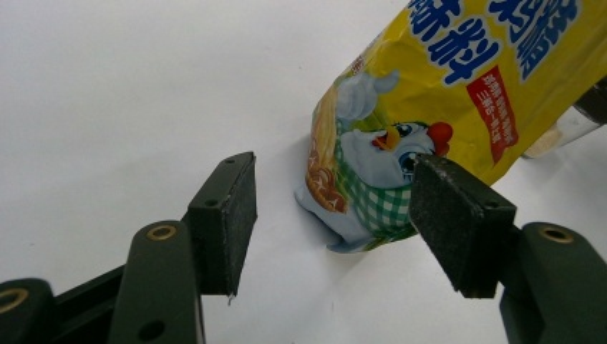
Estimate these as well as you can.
Q1. Say how much deeper point x=80, y=26 sits than point x=434, y=82. Reply in plain English.
A1. The depth gap between point x=434, y=82 and the farther point x=80, y=26 is 6.9 centimeters.

Q2. From this vantage point, how far off is point x=279, y=273? Reply in plain English.
A2. In camera coordinates, point x=279, y=273 has a depth of 17.0 centimeters.

Q3. What is the depth value of point x=285, y=298? Reply in plain English.
A3. Measured from the camera, point x=285, y=298 is 16.5 centimeters away.

